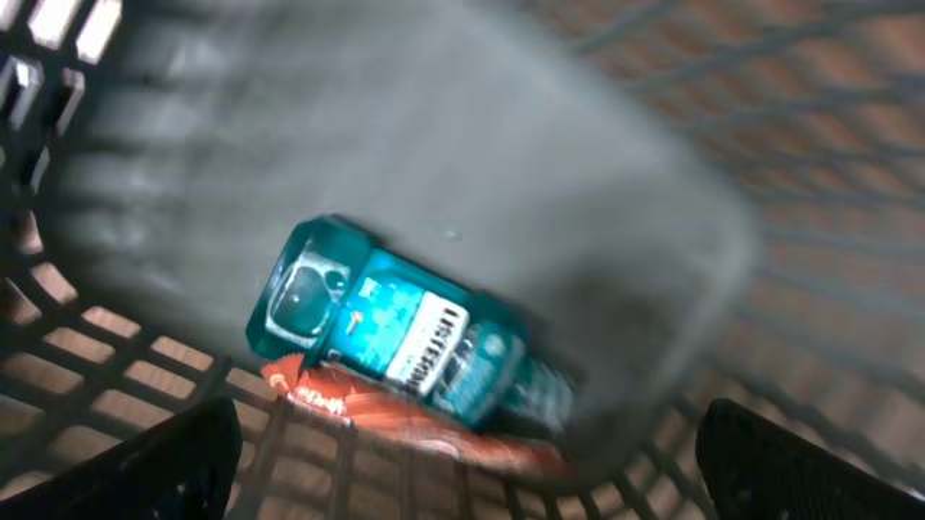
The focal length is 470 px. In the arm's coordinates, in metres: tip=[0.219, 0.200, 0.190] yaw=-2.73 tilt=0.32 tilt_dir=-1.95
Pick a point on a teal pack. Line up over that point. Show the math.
Teal pack: pixel (357, 309)
Where the gripper would land: (392, 257)
Error right in the picture ≈ -0.020 m
Error up in the picture ≈ -0.023 m
Picture right, in the arm's axes = (cos(yaw), sin(yaw)) = (cos(-2.73), sin(-2.73)) = (-0.916, -0.400)
Picture up, in the arm's axes = (-sin(yaw), cos(yaw)) = (0.400, -0.916)
Move = error right * picture right + error up * picture up = -0.020 * (-0.916, -0.400) + (-0.023) * (0.400, -0.916) = (0.009, 0.029) m
Goal = tip + move = (0.219, 0.200) + (0.009, 0.029) = (0.228, 0.229) m
Length of the move = sqrt(0.009^2 + 0.029^2) = 0.030 m
Lined up to begin with (within 0.02 m)? 0.030 >= 0.02, so no
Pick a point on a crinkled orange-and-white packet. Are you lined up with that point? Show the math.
Crinkled orange-and-white packet: pixel (323, 389)
Where the gripper would land: (392, 257)
Error right in the picture ≈ -0.038 m
Error up in the picture ≈ -0.057 m
Picture right, in the arm's axes = (cos(yaw), sin(yaw)) = (cos(-2.73), sin(-2.73)) = (-0.916, -0.400)
Picture up, in the arm's axes = (-sin(yaw), cos(yaw)) = (0.400, -0.916)
Move = error right * picture right + error up * picture up = -0.038 * (-0.916, -0.400) + (-0.057) * (0.400, -0.916) = (0.012, 0.067) m
Goal = tip + move = (0.219, 0.200) + (0.012, 0.067) = (0.231, 0.267) m
Length of the move = sqrt(0.012^2 + 0.067^2) = 0.068 m
Lined up (within 0.02 m)? 0.068 >= 0.02, so no
